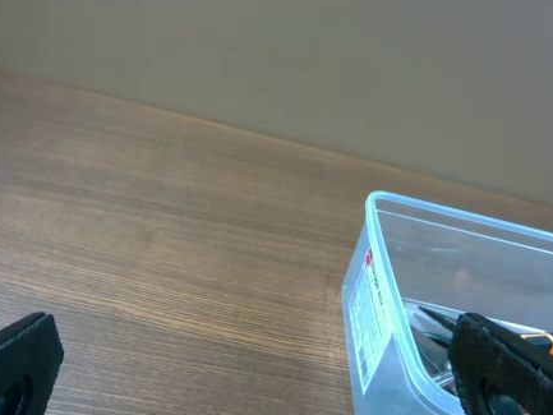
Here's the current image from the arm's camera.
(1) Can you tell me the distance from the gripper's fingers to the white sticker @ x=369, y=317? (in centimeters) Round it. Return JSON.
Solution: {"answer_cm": 19}
